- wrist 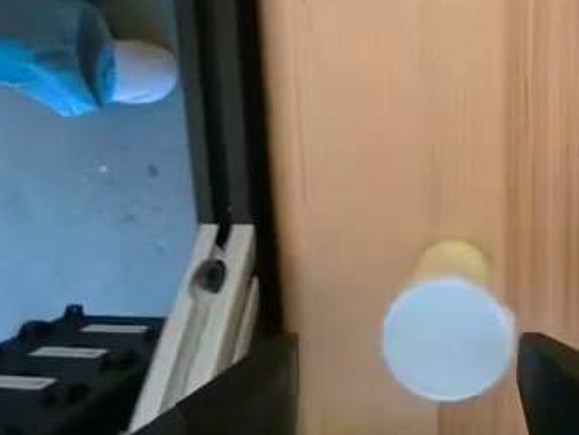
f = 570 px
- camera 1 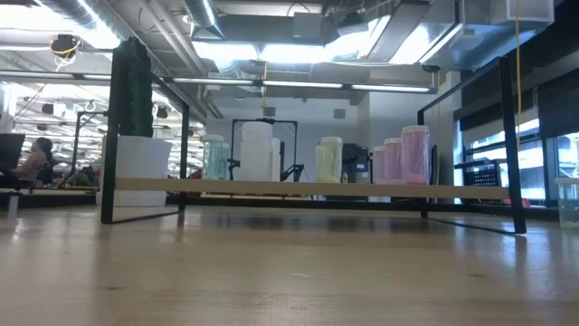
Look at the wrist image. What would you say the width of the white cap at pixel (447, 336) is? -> About 26 mm across.
